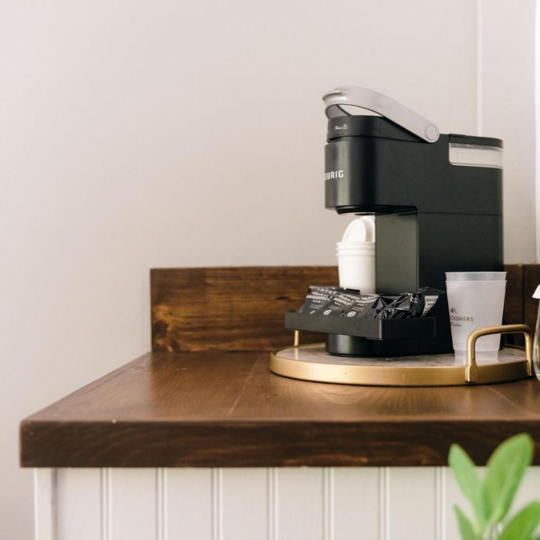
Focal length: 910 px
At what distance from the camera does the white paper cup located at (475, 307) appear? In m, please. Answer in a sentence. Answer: The white paper cup located at (475, 307) appears at a camera distance of 1.042 m.
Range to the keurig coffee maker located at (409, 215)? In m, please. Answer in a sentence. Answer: From the viewpoint of this photo, the keurig coffee maker located at (409, 215) is 1.084 m away.
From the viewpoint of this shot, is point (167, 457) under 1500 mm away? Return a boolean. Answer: True
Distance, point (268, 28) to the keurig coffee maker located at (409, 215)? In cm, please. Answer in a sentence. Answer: The 3D distance between point (268, 28) and the keurig coffee maker located at (409, 215) comes to 43.2 cm.
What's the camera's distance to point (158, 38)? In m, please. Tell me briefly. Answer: Measured from the camera, point (158, 38) is 1.345 m away.
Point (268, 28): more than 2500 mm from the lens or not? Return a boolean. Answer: False
